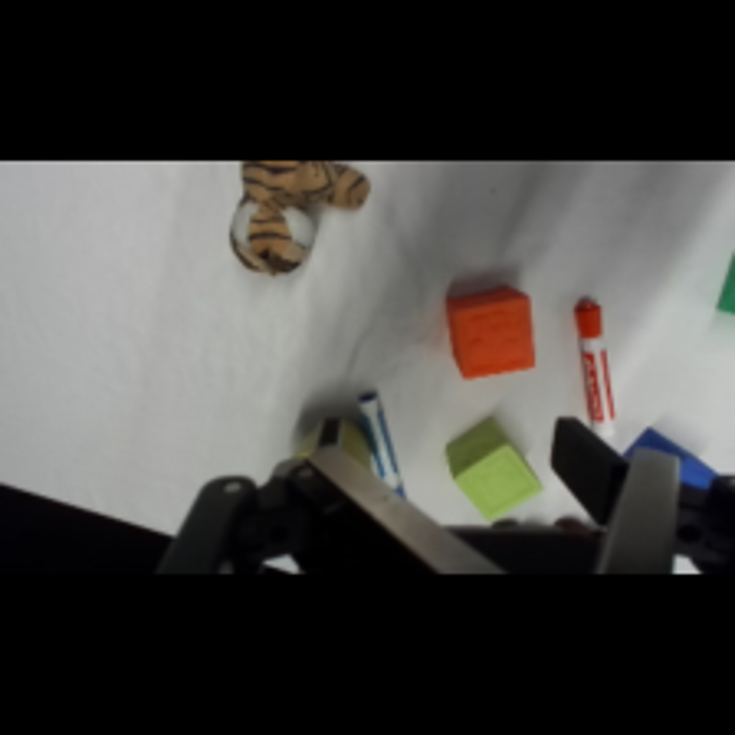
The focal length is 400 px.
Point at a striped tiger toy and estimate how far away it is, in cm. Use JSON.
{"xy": [273, 234], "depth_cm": 28.3}
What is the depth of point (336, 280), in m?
0.343
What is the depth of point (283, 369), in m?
0.373
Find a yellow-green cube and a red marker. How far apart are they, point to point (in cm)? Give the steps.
Yellow-green cube: pixel (487, 464), depth ≈ 33.3 cm
Red marker: pixel (595, 365), depth ≈ 34.0 cm
Gap in the image plane ≈ 12.6 cm
Depth gap = 34.0 - 33.3 = 0.7 cm
Total distance = sqrt(gap in the image plane^2 + depth gap^2) = sqrt(12.6^2 + 0.7^2) = 12.6 cm
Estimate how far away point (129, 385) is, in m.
0.387
